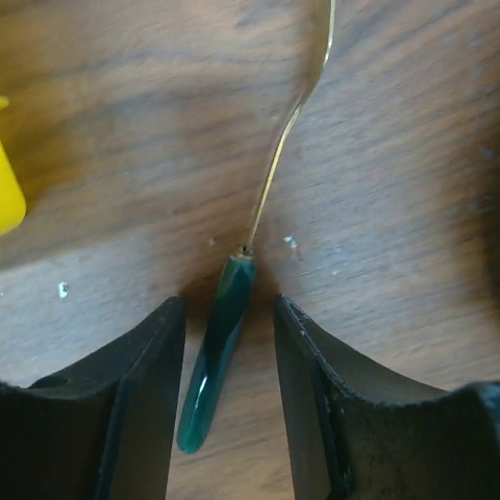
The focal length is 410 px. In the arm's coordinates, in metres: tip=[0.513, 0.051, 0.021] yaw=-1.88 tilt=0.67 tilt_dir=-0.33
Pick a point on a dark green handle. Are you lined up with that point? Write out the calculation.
Dark green handle: at (234, 289)
Going straight down, the gripper lands at: (228, 305)
Gap right in the picture: about 0.002 m
Gap up in the picture: about 0.008 m
Picture right, in the arm's axes = (cos(yaw), sin(yaw)) = (cos(-1.88), sin(-1.88)) = (-0.304, -0.953)
Picture up, in the arm's axes = (-sin(yaw), cos(yaw)) = (0.953, -0.304)
Move = gap right * picture right + gap up * picture up = 0.002 * (-0.304, -0.953) + 0.008 * (0.953, -0.304) = (0.007, -0.004) m
Goal = tip + move = (0.513, 0.051) + (0.007, -0.004) = (0.520, 0.047) m
Length of the move = sqrt(0.007^2 + (-0.004)^2) = 0.008 m
Lined up (within 0.02 m)? 0.008 < 0.02, so yes
